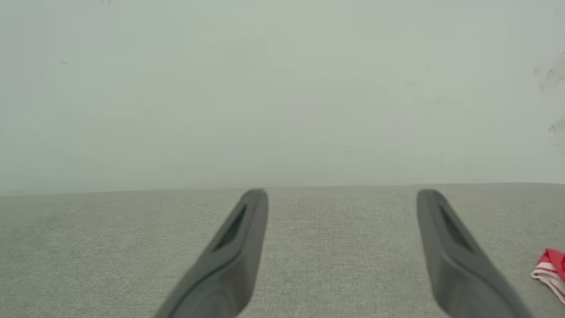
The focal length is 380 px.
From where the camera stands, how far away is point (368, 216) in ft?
1.319

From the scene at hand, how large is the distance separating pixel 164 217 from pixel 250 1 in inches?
14.28

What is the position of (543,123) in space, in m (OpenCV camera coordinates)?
(0.440, -0.063, 0.582)

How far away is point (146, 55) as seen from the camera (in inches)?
26.72

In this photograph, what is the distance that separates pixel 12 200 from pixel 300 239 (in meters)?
0.459

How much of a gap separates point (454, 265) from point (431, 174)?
2.035 feet

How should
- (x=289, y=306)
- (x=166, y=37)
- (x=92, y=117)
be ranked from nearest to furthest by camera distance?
(x=289, y=306), (x=166, y=37), (x=92, y=117)

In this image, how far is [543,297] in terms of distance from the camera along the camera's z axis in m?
0.261

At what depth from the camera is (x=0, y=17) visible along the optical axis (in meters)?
0.709

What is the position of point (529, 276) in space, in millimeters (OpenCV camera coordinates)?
(206, 98, 283)

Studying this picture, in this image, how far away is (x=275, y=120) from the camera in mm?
673

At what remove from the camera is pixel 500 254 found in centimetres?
31.4

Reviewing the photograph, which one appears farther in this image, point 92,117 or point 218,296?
point 92,117

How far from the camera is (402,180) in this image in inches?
26.27

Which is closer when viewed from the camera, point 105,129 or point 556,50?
point 556,50

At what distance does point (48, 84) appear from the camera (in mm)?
735

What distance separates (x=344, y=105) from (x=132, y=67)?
1.208ft

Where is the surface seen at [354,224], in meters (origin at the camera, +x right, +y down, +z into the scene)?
(0.075, 0.068, 0.389)

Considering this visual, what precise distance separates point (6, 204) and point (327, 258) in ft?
1.603

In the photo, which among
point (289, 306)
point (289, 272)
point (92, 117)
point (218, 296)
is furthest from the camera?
point (92, 117)

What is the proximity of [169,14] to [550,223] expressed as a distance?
2.038 ft

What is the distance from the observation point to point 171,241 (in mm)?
399

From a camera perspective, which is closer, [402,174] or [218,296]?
[218,296]
